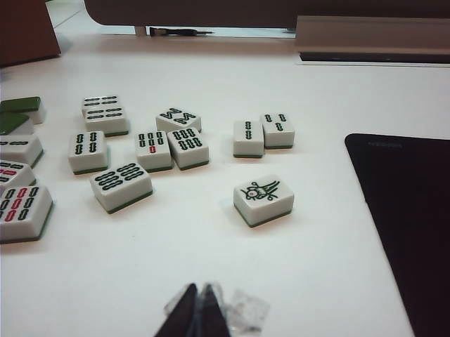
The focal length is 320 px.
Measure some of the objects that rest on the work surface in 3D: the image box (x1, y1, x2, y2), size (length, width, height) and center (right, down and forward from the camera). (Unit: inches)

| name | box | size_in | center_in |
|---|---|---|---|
| white mahjong tile | [233, 175, 294, 227] | [1.7, 1.3, 0.9] | [1.2, 1.2, 10.8] |

